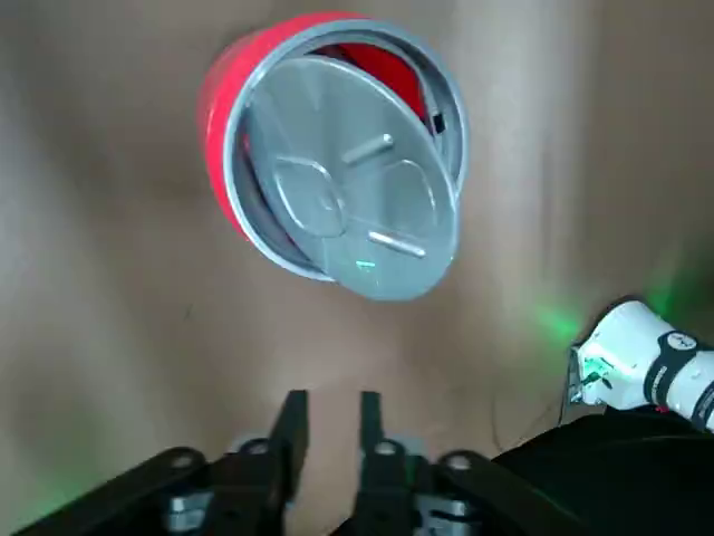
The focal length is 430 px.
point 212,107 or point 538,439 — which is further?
point 538,439

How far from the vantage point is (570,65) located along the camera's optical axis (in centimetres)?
53.7

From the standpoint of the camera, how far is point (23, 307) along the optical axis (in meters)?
0.432

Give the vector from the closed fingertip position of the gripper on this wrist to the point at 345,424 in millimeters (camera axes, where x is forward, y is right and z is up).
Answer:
(495, -12, -176)

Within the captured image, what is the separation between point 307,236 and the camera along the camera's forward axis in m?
0.286

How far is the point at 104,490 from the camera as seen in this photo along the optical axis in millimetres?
92

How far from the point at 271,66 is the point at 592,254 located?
625mm

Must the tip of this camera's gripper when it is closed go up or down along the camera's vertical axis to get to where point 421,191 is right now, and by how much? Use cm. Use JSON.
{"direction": "up", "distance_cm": 9.6}

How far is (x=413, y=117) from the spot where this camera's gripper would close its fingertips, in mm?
149

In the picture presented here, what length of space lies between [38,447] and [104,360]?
0.444ft

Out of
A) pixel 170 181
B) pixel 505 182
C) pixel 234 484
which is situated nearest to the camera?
pixel 234 484

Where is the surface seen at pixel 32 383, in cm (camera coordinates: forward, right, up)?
(46.6, -35.4, -11.9)

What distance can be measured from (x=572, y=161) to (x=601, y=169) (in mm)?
60

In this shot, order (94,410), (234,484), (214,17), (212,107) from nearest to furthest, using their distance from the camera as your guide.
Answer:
(234,484), (212,107), (214,17), (94,410)

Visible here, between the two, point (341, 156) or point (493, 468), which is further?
point (341, 156)

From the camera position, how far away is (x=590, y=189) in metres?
0.631

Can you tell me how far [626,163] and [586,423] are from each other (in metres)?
0.502

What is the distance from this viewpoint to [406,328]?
2.023 ft

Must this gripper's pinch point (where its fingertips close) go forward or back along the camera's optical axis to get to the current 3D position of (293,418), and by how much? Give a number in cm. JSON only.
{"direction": "back", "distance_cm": 2.7}

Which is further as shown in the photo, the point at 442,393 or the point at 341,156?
the point at 442,393

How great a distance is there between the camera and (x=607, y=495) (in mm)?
715

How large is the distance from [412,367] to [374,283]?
39.9 centimetres

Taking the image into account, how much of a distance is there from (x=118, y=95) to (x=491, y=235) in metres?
0.467

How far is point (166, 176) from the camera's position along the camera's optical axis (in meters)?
0.429

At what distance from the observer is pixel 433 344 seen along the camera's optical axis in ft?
2.124

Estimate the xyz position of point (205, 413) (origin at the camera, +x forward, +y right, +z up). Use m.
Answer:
(0.558, -0.198, -0.180)

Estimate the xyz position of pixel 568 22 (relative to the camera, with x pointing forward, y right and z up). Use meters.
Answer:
(0.512, 0.250, 0.300)
